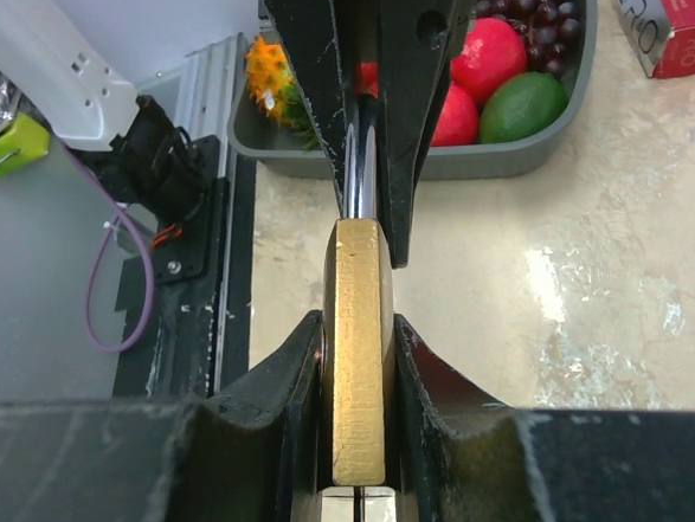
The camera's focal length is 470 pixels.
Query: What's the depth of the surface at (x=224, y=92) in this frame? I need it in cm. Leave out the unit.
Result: 63.5
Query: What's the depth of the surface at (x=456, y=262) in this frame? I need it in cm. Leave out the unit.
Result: 40.0
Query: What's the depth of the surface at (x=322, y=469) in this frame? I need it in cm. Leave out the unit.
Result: 9.1
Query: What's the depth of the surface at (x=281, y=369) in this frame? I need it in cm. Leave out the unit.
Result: 9.6
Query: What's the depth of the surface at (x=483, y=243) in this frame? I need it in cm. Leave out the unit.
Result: 39.9
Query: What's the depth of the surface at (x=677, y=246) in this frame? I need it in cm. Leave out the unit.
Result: 33.8
